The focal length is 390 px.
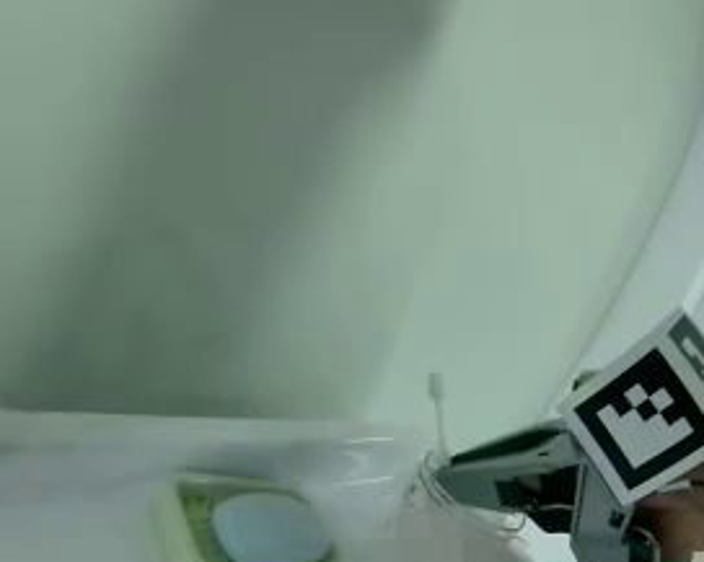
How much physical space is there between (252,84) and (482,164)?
0.30 m

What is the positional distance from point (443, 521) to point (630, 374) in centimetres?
16.2

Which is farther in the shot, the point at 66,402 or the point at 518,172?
the point at 518,172

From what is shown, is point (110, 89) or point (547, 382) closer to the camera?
point (110, 89)

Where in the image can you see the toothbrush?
[438, 402]

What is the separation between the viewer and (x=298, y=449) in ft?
0.94

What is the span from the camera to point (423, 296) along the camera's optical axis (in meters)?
0.53

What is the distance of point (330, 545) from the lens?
0.22 metres

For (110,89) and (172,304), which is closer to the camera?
(110,89)

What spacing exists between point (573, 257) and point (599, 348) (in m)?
0.36

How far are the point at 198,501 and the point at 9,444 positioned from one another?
11.6 cm

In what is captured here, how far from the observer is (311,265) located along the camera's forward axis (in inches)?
16.18

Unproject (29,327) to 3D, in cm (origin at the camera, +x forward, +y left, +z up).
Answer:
(25.8, 26.1, -2.1)

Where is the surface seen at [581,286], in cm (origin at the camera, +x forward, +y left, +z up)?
(80.1, -47.9, 1.1)

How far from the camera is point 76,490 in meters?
0.17

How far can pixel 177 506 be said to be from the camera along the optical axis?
0.18 metres

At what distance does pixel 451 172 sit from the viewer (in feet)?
1.59

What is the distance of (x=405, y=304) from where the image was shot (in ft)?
1.68
